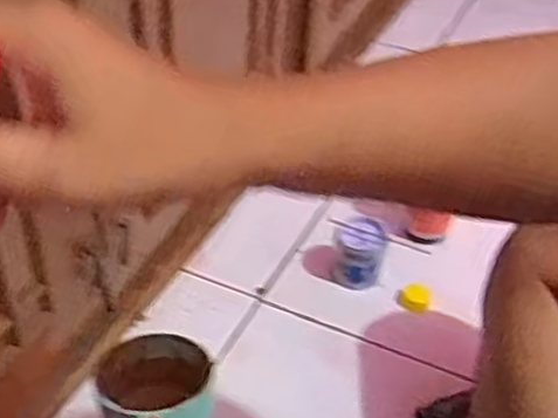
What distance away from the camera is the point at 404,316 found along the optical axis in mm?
893

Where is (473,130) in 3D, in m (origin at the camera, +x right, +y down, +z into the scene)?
(0.078, -0.031, 0.346)

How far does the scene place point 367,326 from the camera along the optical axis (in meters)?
0.877

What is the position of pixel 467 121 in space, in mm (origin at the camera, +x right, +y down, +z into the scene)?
(76, -35, 345)

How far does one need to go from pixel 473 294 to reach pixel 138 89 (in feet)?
2.250

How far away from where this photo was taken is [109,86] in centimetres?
28.0

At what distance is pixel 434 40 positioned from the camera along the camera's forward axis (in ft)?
4.923

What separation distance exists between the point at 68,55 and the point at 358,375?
24.01 inches

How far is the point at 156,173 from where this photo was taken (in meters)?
0.284

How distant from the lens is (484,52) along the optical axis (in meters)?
0.382

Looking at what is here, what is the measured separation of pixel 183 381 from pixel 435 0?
3.660ft

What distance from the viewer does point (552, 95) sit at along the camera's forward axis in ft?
1.198

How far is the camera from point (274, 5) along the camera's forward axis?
120.9 cm

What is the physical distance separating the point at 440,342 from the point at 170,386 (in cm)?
40.8

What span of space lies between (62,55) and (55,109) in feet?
0.061

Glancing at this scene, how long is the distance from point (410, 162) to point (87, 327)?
1.638 feet

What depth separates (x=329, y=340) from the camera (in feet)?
2.773

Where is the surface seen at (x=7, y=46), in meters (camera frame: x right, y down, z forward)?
(-0.090, -0.054, 0.266)
